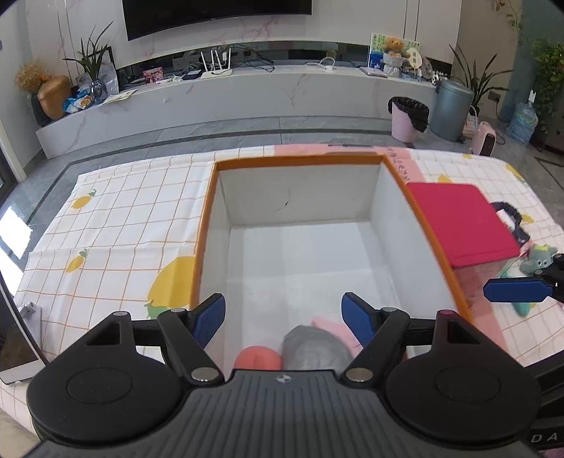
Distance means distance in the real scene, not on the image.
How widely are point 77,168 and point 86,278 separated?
1569 mm

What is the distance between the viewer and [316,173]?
1.035ft

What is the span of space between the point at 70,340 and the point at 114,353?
0.318 metres

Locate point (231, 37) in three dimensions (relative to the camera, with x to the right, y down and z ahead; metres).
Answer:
(-0.336, -1.279, 1.331)

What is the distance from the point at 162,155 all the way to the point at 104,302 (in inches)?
48.36

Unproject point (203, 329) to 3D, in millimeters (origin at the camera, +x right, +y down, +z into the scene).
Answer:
(-37, 43, 112)

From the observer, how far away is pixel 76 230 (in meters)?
0.380

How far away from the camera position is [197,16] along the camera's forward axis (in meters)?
1.121

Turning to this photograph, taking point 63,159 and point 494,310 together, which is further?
point 63,159

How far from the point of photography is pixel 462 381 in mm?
45

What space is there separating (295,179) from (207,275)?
0.162m

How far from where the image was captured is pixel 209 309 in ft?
0.403

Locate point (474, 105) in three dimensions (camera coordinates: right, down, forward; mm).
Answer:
(1487, -1010, 1456)

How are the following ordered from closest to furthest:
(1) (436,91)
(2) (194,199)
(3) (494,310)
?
1. (3) (494,310)
2. (2) (194,199)
3. (1) (436,91)

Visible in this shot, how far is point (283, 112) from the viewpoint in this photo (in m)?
1.534

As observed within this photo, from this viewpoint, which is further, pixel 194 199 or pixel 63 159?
pixel 63 159

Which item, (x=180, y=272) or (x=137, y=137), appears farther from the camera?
(x=137, y=137)

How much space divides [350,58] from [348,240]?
1.713 m

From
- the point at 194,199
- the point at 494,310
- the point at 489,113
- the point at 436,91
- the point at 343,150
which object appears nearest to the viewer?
the point at 494,310

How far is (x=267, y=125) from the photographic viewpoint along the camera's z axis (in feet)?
4.823

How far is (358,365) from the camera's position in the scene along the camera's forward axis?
61 mm

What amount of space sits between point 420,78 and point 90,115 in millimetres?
2318

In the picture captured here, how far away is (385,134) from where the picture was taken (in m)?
1.421
